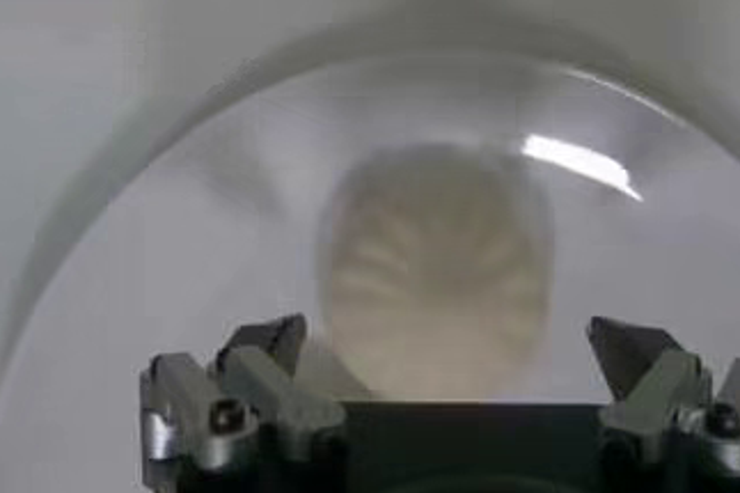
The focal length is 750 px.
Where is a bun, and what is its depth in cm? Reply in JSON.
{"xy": [436, 269], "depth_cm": 23.5}
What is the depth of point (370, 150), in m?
0.263
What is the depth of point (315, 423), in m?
0.148
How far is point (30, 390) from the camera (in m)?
0.238
